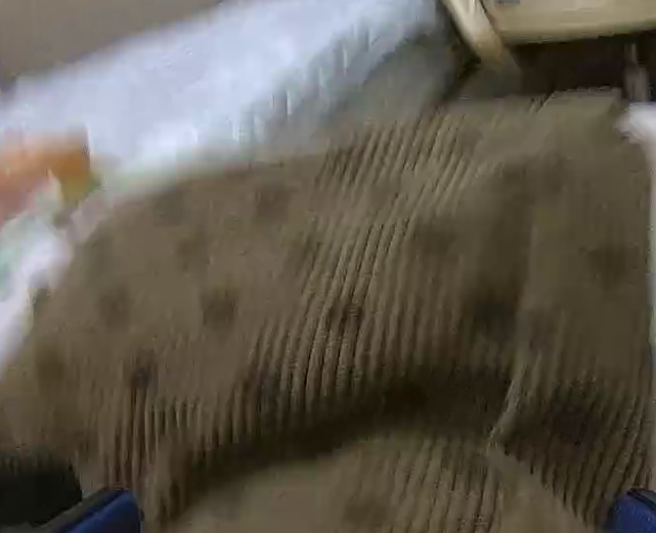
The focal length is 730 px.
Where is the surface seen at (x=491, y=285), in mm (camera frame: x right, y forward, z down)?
(32, 141, 3)

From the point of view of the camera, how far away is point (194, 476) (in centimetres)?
14.0

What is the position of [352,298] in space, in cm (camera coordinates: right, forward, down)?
(0.5, 13.9, 0.6)

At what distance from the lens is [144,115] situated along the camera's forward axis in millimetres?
821

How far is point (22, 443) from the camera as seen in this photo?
0.158 metres

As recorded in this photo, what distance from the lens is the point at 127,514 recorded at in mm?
118

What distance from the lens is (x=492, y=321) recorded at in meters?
0.139

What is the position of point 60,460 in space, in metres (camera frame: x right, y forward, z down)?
(-0.062, 0.156, 0.043)

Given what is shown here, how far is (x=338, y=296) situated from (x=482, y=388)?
0.033 meters

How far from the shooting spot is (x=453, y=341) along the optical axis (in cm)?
13.7

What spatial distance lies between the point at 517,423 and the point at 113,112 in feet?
2.904

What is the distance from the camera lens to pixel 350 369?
135 millimetres

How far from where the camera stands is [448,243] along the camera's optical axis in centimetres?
14.3

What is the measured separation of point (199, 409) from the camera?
140 mm
